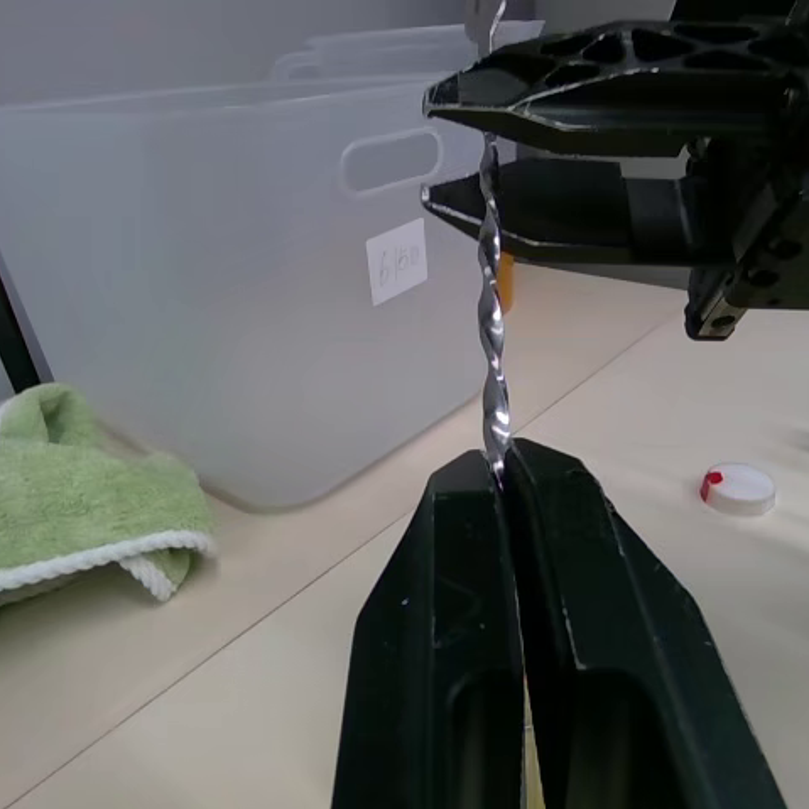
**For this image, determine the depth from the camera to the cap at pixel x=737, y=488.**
37.5cm, roughly.

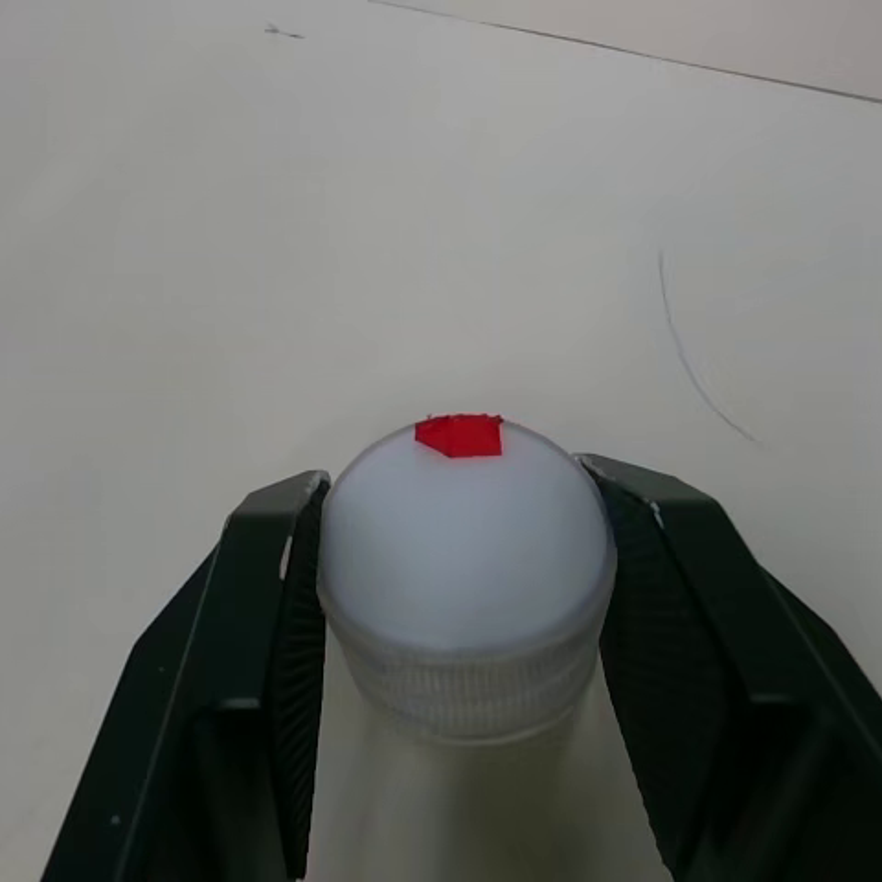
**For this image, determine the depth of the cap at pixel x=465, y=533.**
7.8cm, roughly.

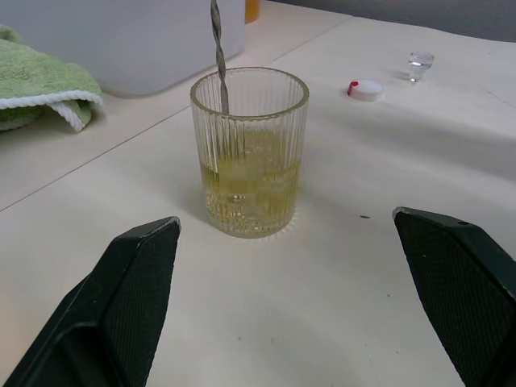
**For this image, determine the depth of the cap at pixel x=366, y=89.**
37.2cm, roughly.

